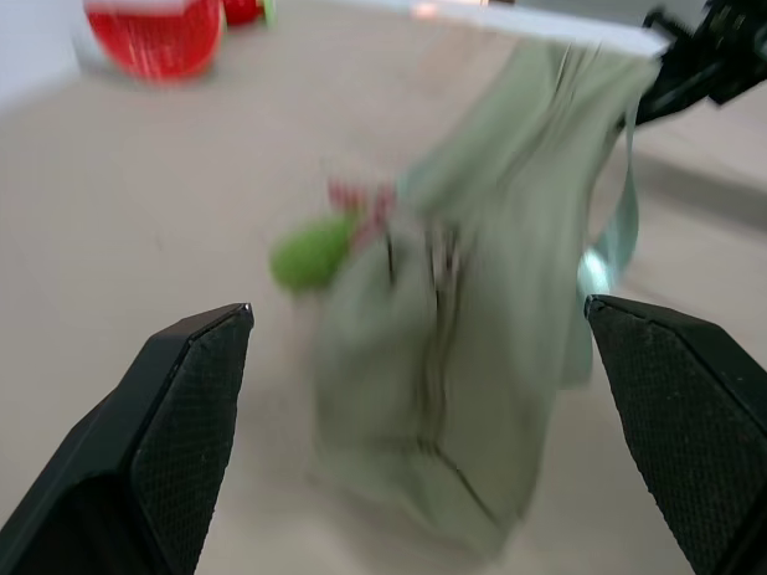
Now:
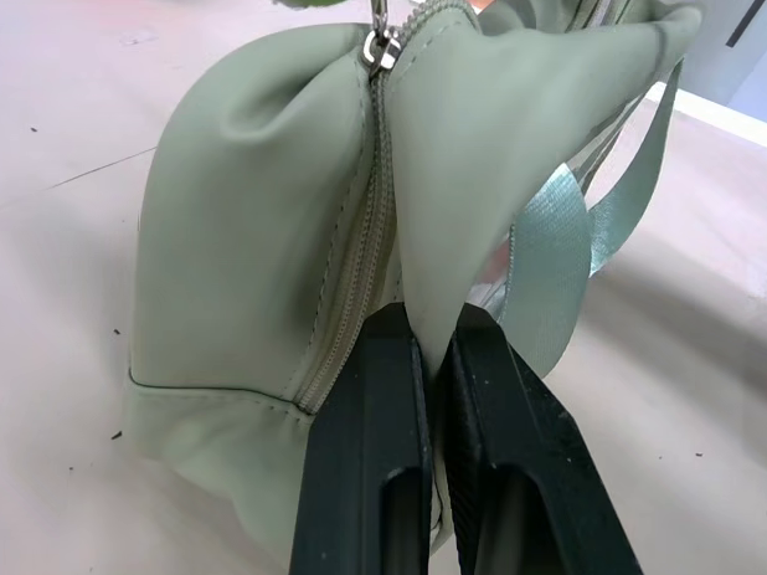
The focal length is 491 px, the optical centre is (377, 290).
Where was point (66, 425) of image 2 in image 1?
[265, 487]
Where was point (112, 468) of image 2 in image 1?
[305, 512]
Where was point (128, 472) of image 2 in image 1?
[317, 513]
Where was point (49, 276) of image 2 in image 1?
hidden
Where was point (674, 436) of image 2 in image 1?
hidden
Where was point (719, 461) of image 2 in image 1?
hidden
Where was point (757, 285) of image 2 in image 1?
out of view
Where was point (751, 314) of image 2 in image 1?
out of view
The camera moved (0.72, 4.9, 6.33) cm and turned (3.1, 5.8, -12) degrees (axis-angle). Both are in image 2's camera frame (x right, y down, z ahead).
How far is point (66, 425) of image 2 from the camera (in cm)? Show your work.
Same point in image 1: (265, 487)
Lens distortion: small
With the camera's turn undone = (265, 487) rotated by (-3.1, -5.8, 12) degrees = (164, 491)
Disparity in x = 164 - 66 = 98 px
Pixels from centre = 164 - 377 = -213 px
Depth = (focal length · move right - pixels from centre · move ahead) / disparity = (491 · 0.72 - (-213) · 6.33) / 98 = (353.52 - (-1348.29)) / 98 = 1701.81 / 98 = 17.4 cm
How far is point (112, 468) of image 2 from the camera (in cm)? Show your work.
Same point in image 1: (305, 512)
Lens distortion: small
With the camera's turn undone = (305, 512) rotated by (-3.1, -5.8, 12) degrees = (201, 524)
Disparity in x = 201 - 112 = 89 px
Pixels from centre = 201 - 377 = -176 px
Depth = (focal length · move right - pixels from centre · move ahead) / disparity = (491 · 0.72 - (-176) · 6.33) / 89 = (353.52 - (-1114.08)) / 89 = 1467.6 / 89 = 16.5 cm
